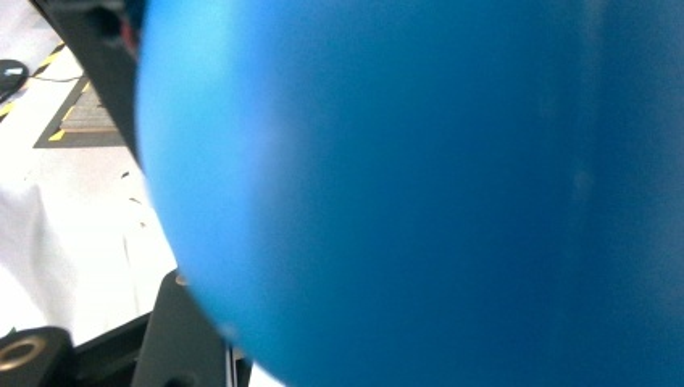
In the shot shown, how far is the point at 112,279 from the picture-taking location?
342mm

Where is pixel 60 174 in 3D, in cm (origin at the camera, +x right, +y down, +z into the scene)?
(-108.3, -7.4, 134.2)

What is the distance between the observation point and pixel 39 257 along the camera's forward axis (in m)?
0.323

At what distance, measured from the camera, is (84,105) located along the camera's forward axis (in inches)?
61.41

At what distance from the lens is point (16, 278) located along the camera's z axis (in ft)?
0.954

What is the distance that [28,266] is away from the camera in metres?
0.307

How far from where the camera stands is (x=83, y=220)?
385 mm

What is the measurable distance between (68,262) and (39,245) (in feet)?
0.093

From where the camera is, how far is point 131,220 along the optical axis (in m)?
0.412

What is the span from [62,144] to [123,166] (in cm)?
34.6

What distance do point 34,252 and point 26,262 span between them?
17 mm

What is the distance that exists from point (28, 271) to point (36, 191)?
107 millimetres

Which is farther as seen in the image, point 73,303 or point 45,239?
point 45,239

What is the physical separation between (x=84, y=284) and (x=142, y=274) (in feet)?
0.162

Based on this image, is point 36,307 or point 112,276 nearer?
point 36,307

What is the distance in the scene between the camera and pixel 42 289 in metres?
0.305

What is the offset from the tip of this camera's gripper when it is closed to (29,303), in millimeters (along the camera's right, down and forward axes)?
(-268, 83, 177)

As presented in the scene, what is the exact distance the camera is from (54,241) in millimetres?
347

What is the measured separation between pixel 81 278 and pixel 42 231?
0.066 metres

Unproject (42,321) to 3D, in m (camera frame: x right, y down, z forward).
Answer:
(-0.248, 0.106, 0.290)

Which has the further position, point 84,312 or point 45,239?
point 45,239

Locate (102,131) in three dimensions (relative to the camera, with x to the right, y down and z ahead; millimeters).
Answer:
(-999, -263, 1458)

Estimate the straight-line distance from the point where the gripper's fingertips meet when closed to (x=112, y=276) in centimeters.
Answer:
33.8
